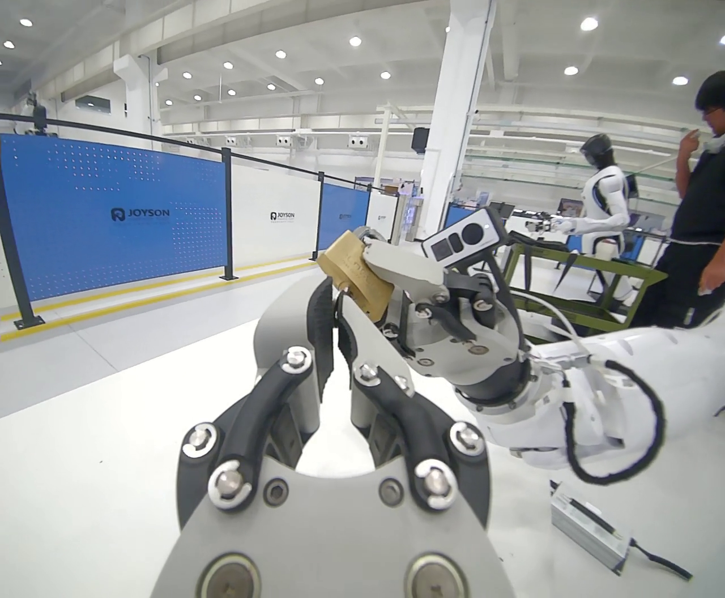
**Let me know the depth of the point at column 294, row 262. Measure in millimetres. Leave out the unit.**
3412

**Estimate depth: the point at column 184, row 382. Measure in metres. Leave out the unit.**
0.414

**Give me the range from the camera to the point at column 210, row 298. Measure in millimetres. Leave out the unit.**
2111

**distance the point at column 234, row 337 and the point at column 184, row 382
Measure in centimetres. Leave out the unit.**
14.9

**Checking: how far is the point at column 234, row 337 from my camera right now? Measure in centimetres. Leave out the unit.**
55.0

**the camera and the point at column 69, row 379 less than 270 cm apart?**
Yes.

